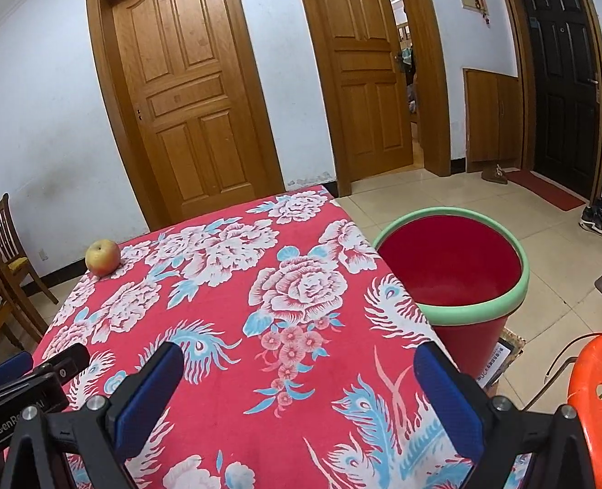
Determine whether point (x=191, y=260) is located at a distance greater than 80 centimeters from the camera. No.
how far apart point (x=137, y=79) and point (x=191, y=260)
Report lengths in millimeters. Estimated: 1808 millimeters.
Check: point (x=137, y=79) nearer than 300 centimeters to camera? Yes.
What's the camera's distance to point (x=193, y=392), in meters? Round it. Close to 0.21 meters.
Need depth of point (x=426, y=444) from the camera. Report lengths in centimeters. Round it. It's 14 centimeters away.
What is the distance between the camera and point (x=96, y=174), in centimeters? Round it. Point (x=96, y=174) sits about 148 centimeters away.
